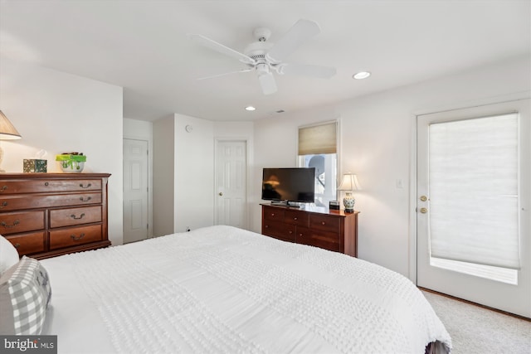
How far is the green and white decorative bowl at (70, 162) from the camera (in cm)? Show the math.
Edge pixels: (55, 159), (86, 159)
True size ≈ 32.2 cm
Size in pixels = 86 - 55 = 31 px
Focal length ≈ 220 px
Distance = focal length × true size / size in pixels = 220 × 32.2 / 31 = 228.5 cm
